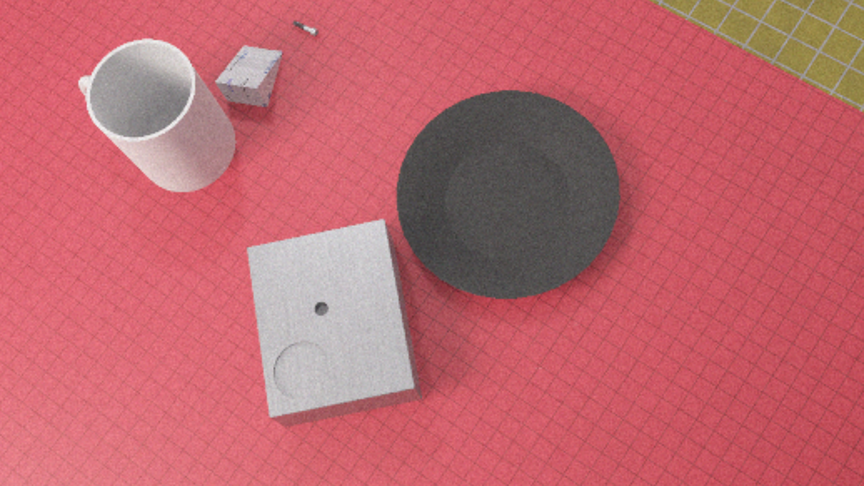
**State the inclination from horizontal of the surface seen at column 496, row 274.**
26°

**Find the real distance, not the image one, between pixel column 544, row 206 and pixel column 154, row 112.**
37.9 centimeters

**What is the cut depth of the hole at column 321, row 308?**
1.1 centimeters

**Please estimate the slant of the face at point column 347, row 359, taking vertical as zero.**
90°

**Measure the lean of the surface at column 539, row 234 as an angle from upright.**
90°

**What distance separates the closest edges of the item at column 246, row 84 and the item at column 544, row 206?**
15.0 centimeters

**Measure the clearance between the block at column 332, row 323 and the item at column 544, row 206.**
1.1 centimeters

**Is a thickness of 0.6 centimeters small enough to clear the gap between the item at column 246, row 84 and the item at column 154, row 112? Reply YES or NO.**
YES

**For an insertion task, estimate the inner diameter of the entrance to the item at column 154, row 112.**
8.7 centimeters

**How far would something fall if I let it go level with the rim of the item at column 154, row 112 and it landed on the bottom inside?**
10.7 centimeters

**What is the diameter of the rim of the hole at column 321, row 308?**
1.2 centimeters

